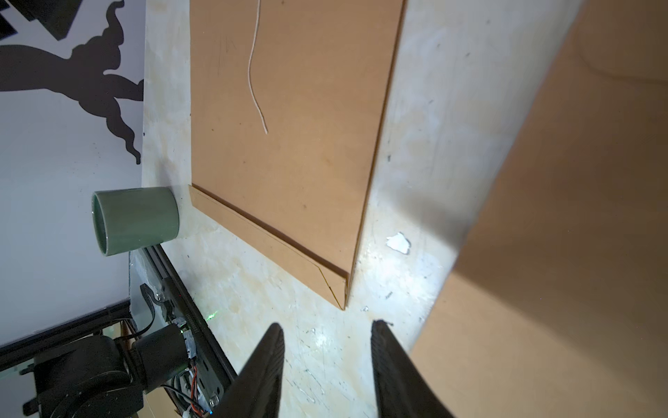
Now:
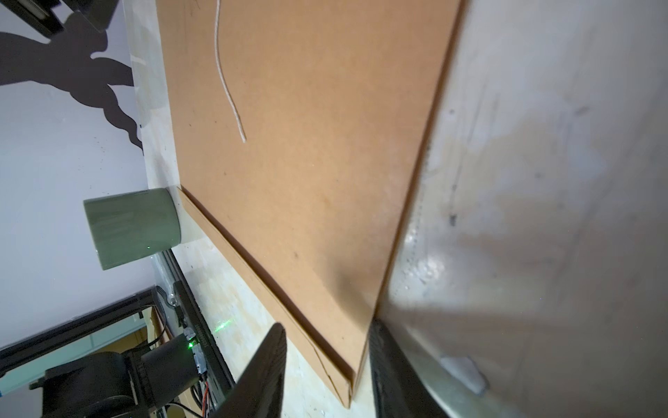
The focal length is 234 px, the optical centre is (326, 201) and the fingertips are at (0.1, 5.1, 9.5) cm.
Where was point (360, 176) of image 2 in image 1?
[350, 140]
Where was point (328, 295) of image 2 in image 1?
[329, 225]
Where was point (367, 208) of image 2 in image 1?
[355, 157]
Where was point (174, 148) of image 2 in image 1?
[189, 150]
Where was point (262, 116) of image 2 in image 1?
[283, 114]
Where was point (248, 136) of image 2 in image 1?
[270, 129]
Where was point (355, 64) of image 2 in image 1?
[346, 78]
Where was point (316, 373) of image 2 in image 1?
[316, 292]
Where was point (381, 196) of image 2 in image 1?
[363, 148]
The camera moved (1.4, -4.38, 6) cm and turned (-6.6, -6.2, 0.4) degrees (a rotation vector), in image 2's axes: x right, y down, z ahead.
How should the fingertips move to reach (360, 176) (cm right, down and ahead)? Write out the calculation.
In image 1: (350, 140)
Lens distortion: small, but non-square pixels can throw off triangulation
Depth by eye ≈ 8.5 cm
Right of the camera = (x − centre x) × depth ÷ focal length = (360 − 326) × 8.5 ÷ 234 = 1.2 cm
Down from the camera = (y − centre y) × depth ÷ focal length = (176 − 201) × 8.5 ÷ 234 = -0.9 cm
From the fingertips = (right, down, depth) − fingertips = (1.2, -0.9, 8.5) − (0.1, 5.1, 9.5) = (1.1, -6.0, -1.0) cm
Between the fingers? no
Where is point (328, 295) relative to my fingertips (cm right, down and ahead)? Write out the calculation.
In image 1: (329, 225)
Lens distortion: small
Without the rotation = (329, 225) rotated by (6.6, 6.2, -0.4) degrees = (354, 198)
Parallax in y = 198 − 295 = -97 px
Pixels from centre = 198 − 201 = -3 px
Depth = (focal length × move down − pixels from centre × move ahead) ÷ parallax = (234 × (-4.38) − (-3) × 6) ÷ (-97) = (-1024.92 − (-18)) ÷ (-97) = -1006.92 ÷ (-97) = 10.4 cm
Right of the camera ≈ 0.1 cm
Down from the camera ≈ 3.9 cm
From the fingertips = (right, down, depth) − fingertips = (0.1, 3.9, 10.4) − (0.1, 5.1, 9.5) = (0.0, -1.2, 0.9) cm
Between the fingers? maybe
